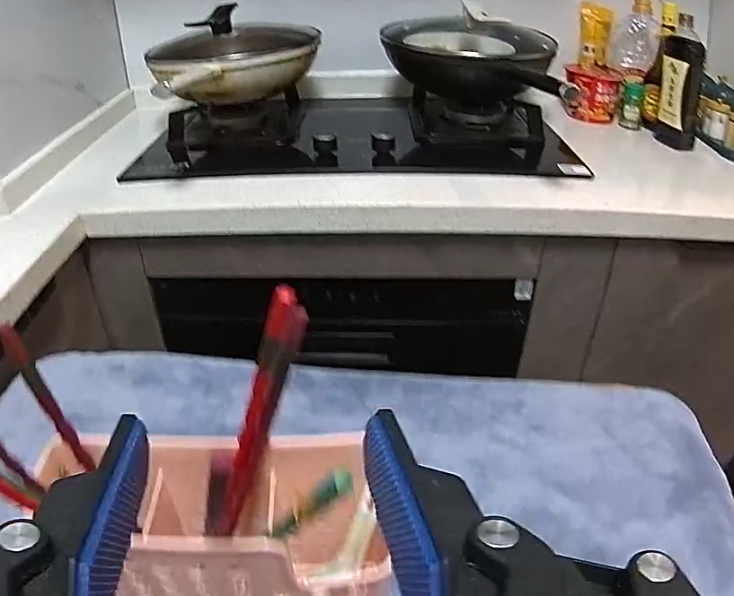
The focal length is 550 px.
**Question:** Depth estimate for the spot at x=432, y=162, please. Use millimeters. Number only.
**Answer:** 838

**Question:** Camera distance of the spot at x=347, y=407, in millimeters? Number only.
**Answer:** 495

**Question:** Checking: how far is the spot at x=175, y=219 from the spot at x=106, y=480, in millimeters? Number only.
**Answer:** 697

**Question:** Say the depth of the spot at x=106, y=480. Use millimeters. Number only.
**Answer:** 88

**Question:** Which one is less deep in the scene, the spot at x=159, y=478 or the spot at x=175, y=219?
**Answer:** spot at x=159, y=478

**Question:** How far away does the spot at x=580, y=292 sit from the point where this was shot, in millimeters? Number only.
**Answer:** 818

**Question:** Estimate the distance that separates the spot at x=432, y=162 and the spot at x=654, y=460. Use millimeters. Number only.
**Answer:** 558

